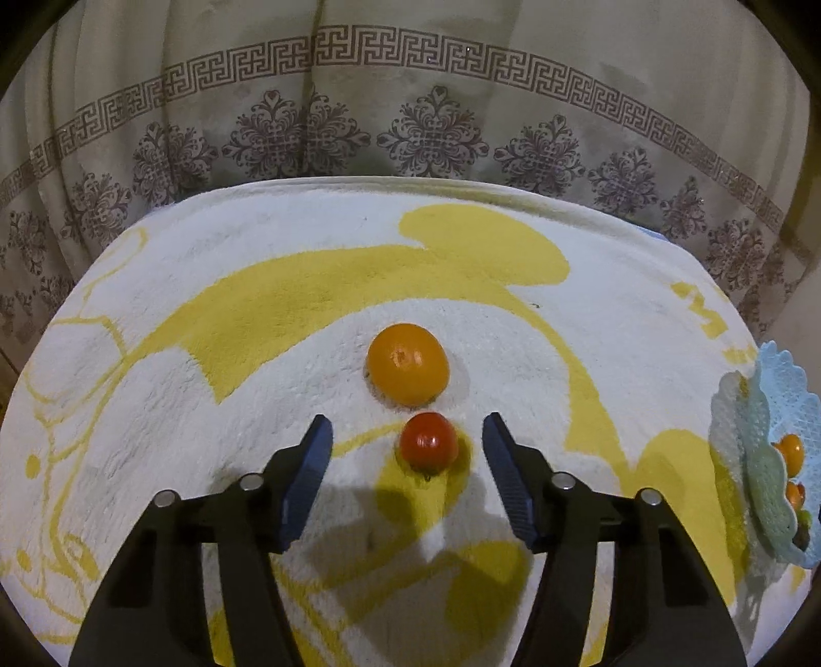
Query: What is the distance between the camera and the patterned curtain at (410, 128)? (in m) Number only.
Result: 0.322
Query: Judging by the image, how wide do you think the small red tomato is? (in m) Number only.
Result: 0.026
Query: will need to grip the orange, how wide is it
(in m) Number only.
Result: 0.038
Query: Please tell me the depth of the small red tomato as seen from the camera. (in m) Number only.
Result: 0.125
